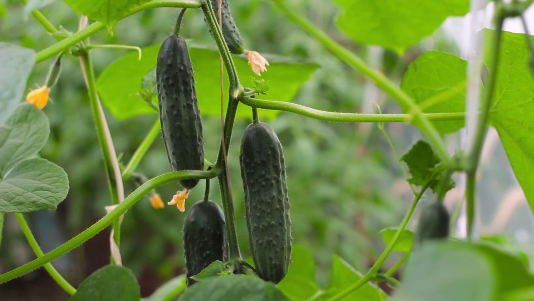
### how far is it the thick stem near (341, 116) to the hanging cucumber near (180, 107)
10.9cm

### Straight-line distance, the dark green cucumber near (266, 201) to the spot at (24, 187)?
16.4cm

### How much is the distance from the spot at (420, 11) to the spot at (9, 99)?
42.4cm

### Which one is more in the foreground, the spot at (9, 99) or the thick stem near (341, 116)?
the spot at (9, 99)

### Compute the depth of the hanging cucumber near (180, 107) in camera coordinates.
52.1cm

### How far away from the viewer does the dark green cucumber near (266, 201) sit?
51.5cm

